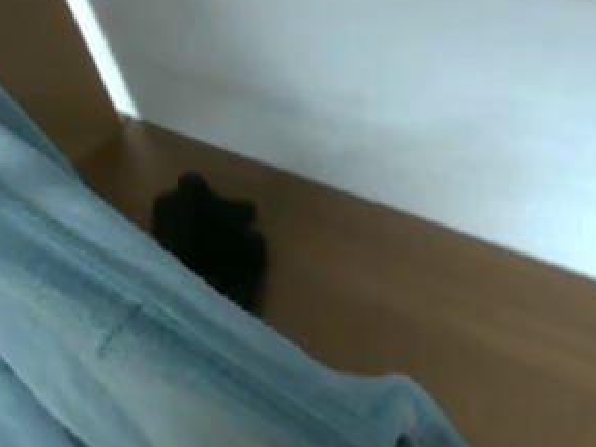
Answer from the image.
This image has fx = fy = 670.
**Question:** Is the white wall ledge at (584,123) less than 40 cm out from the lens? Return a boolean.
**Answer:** false

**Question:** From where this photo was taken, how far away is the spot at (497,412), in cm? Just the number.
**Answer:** 69.0

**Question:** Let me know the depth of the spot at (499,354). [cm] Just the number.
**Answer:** 74.0

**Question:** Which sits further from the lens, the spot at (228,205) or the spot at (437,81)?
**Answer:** spot at (228,205)

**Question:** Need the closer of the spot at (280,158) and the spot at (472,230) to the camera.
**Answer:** spot at (472,230)

